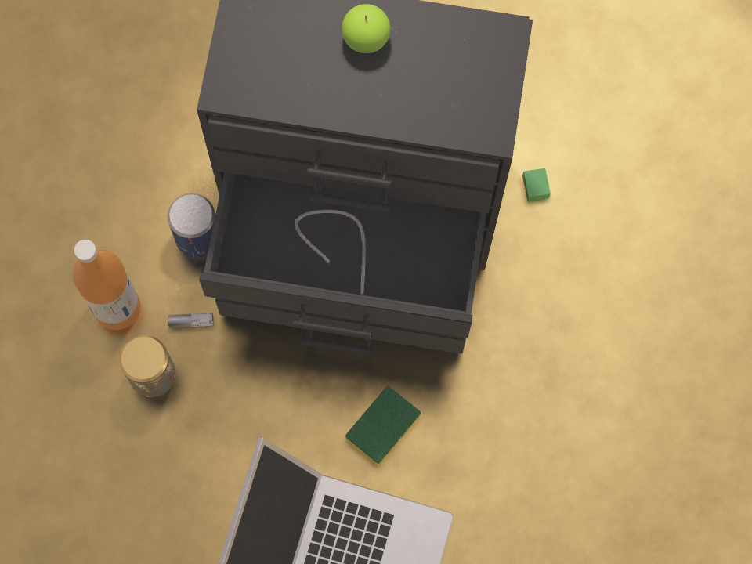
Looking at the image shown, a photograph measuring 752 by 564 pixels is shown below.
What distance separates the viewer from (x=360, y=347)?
2.439 metres

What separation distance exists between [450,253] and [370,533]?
44.9 cm

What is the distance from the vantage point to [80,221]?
255.7 cm

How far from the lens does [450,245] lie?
2.330 meters

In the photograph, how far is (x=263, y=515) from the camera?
2292mm

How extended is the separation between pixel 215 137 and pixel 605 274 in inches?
29.05

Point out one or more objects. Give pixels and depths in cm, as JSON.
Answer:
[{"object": "can", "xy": [147, 366], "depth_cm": 237.6}]

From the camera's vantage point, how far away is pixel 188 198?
2453 mm

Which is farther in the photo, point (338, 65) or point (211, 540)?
point (211, 540)

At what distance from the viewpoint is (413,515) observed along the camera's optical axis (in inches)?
94.97

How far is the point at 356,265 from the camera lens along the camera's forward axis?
2320mm

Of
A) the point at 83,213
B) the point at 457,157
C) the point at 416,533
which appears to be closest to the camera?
the point at 457,157

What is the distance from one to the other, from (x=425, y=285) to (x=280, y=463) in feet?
1.107

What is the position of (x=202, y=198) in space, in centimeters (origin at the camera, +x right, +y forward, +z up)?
(-27.0, 245.3, 13.0)

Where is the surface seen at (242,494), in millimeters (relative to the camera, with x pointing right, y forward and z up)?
(-190, 2243, -303)

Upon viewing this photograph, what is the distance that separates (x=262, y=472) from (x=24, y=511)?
0.412 metres

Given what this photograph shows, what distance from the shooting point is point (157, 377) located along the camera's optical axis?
2375 mm

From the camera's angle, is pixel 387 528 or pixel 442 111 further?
pixel 387 528
